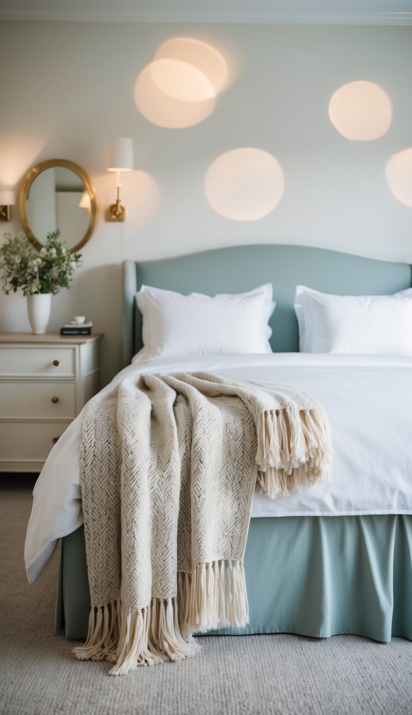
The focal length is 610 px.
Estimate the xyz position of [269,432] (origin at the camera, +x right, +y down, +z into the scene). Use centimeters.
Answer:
(17, 21, 166)

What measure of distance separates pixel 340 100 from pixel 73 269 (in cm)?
193

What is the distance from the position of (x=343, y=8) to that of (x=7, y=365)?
9.31 feet

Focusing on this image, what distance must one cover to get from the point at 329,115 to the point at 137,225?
4.45 ft

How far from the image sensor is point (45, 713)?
4.75 ft

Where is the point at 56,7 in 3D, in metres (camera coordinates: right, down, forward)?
(-0.88, -2.06, 3.58)

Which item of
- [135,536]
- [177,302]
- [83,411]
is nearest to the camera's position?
[135,536]

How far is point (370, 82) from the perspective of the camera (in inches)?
146

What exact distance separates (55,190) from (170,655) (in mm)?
2873

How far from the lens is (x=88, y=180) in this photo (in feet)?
12.1

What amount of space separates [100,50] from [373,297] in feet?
7.22

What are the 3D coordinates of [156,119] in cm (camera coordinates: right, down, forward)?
(-30, -145, 369)

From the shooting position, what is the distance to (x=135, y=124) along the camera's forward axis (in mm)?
3686

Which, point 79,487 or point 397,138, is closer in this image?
point 79,487

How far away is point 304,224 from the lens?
3756 millimetres

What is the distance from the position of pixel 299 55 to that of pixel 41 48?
5.10ft

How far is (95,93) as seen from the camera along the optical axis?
3676 millimetres

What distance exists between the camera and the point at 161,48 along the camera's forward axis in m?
3.65

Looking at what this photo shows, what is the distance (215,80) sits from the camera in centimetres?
368

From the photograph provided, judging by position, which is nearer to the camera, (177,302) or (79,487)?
(79,487)

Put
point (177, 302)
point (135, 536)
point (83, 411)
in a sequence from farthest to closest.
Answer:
point (177, 302) → point (83, 411) → point (135, 536)

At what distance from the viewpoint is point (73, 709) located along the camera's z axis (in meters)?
1.46
